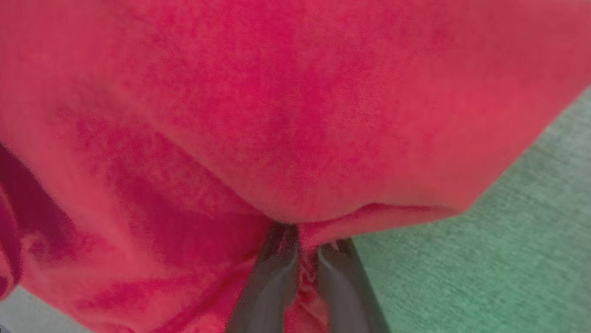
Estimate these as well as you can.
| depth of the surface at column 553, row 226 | 8.1 centimetres |
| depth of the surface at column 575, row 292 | 8.3 centimetres |
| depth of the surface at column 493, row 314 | 9.2 centimetres |
